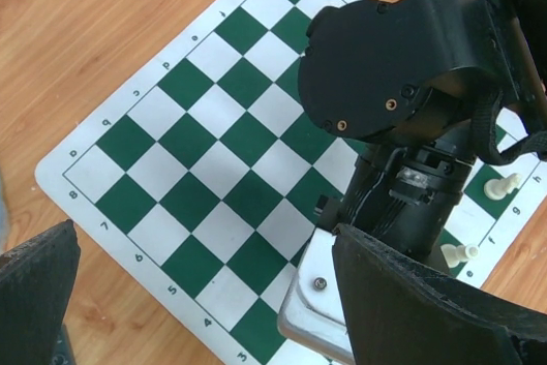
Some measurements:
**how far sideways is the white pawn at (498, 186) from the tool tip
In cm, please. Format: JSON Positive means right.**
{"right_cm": 24.8}

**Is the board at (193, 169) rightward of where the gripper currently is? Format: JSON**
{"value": false}

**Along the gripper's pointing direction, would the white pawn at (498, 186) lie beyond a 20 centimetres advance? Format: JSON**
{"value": false}

